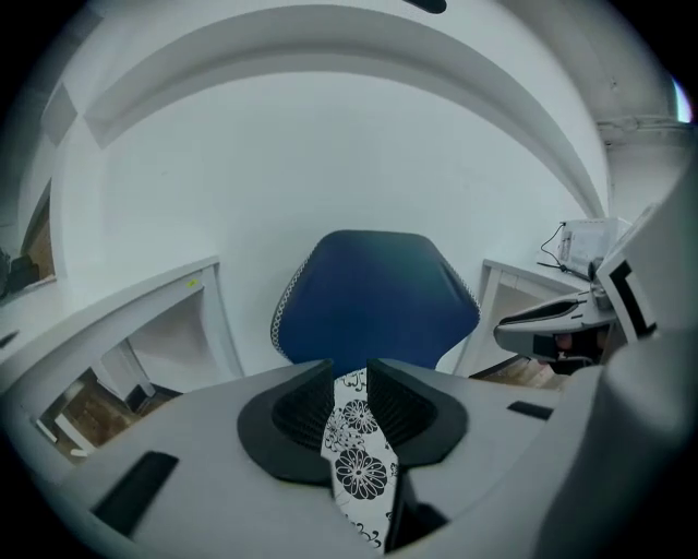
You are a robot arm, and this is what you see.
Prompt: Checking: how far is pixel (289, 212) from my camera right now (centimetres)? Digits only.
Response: 40.2

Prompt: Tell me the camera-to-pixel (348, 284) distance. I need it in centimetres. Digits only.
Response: 31.9

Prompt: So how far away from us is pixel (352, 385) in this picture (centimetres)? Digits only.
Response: 32.3

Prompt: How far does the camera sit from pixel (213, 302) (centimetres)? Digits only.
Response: 38.8

